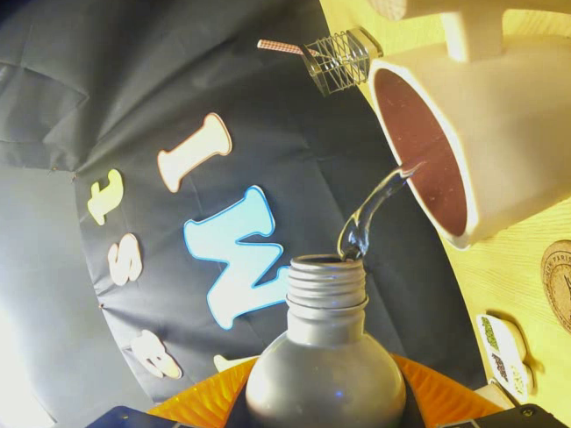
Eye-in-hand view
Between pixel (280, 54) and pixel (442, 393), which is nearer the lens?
Pixel (442, 393), by the look of it.
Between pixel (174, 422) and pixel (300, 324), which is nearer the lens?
Pixel (174, 422), by the look of it.
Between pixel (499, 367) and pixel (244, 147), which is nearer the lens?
Pixel (499, 367), by the look of it.
